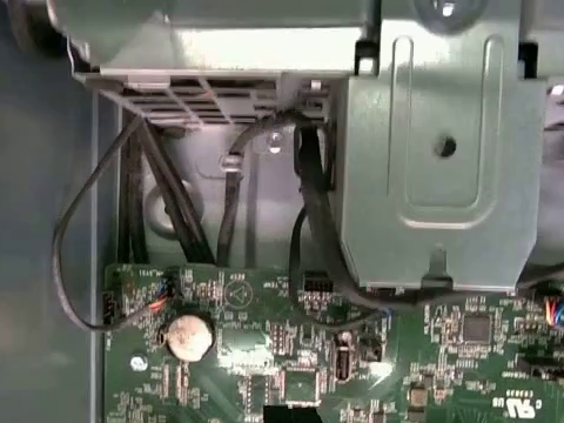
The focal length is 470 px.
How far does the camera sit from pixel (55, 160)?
16.2 cm.
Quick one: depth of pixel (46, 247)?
15.6 cm.
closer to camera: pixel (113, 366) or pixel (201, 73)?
Pixel (201, 73).
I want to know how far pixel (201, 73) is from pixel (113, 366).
14.3 cm.
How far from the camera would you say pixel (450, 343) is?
20.1 cm.
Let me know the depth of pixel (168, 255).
21.7 cm.
